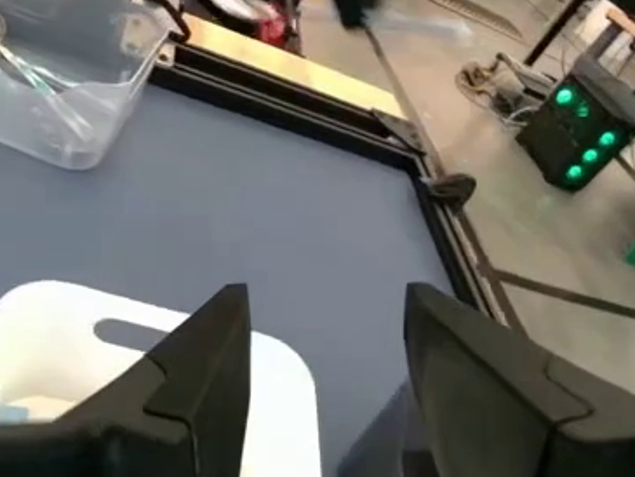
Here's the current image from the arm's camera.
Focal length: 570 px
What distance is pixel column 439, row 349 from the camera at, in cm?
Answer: 8.8 centimetres or so.
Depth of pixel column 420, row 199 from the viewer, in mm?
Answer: 595 millimetres or so.
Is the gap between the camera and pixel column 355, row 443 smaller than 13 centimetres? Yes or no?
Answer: no
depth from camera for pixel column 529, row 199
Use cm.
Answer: Depth: 296.7 centimetres.
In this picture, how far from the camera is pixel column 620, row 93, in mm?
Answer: About 3277 millimetres from the camera.
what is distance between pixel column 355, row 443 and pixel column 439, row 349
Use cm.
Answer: Roughly 25.5 centimetres in a straight line.
